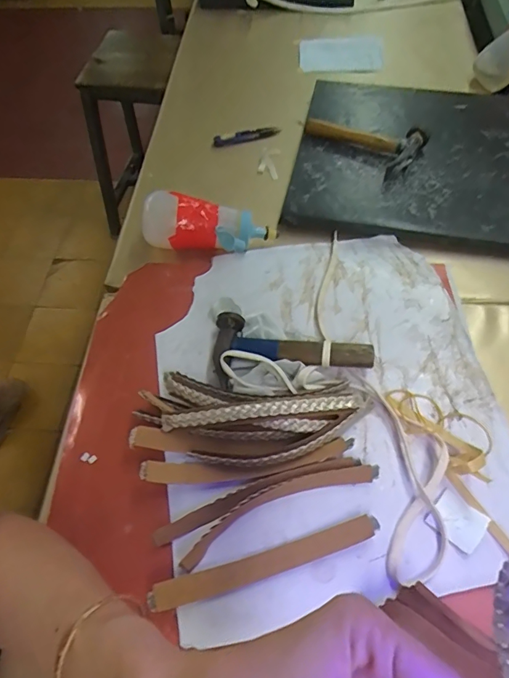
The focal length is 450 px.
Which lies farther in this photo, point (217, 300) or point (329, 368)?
point (217, 300)

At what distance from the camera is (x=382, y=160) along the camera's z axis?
1.937 feet

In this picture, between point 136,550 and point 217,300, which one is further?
point 217,300

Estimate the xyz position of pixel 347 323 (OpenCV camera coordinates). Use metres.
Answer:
(0.100, -0.017, 0.480)

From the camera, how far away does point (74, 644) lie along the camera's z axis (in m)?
0.211

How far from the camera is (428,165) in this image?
1.919ft

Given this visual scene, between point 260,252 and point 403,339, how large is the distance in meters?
0.197

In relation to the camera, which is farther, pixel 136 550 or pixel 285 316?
pixel 285 316

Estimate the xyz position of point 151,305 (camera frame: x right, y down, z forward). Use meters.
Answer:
(-0.116, -0.038, 0.503)

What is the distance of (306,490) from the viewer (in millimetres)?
396

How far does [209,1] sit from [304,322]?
0.795 meters

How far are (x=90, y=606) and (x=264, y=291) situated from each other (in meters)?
0.349

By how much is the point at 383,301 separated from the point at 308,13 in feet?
2.235

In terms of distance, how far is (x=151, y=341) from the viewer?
0.482 meters

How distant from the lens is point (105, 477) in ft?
1.352

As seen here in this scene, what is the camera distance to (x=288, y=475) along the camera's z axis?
0.390 m

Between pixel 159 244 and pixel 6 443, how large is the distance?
90.4 centimetres

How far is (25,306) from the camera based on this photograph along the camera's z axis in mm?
1443

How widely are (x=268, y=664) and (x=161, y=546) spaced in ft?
0.769

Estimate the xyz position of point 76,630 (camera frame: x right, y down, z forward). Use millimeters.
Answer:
(-85, 139, 213)

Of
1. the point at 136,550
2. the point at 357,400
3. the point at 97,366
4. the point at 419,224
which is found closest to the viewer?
the point at 136,550

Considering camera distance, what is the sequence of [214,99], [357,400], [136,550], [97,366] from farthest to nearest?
[214,99], [97,366], [357,400], [136,550]

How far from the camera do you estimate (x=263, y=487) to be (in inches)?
15.23
